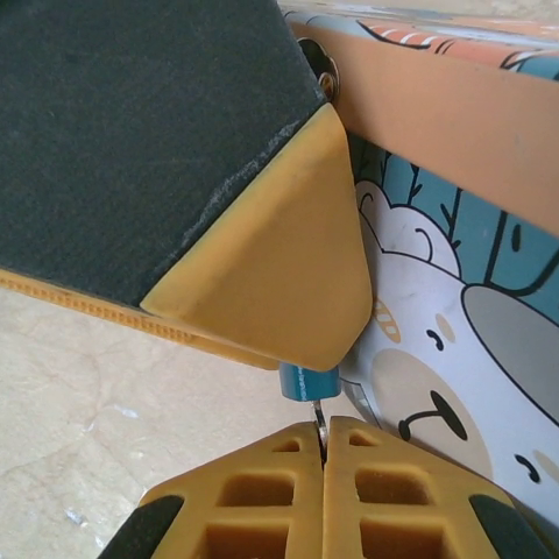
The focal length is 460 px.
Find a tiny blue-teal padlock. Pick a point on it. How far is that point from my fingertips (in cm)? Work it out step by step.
Where the fingertips would meet: at (326, 442), depth ≈ 9.4 cm
Tiny blue-teal padlock: at (309, 382), depth ≈ 8.1 cm
Ahead = object depth - fingertip depth = 8.1 - 9.4 = -1.3 cm
Right of the fingertips ≈ -0.3 cm
Down from the fingertips ≈ -1.5 cm
Distance = sqrt(ahead^2 + right^2 + down^2) = sqrt((-1.3)^2 + (-0.3)^2 + (-1.5)^2) = 2.0 cm
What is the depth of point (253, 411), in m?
0.200
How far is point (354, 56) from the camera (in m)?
0.067
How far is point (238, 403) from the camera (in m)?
0.203
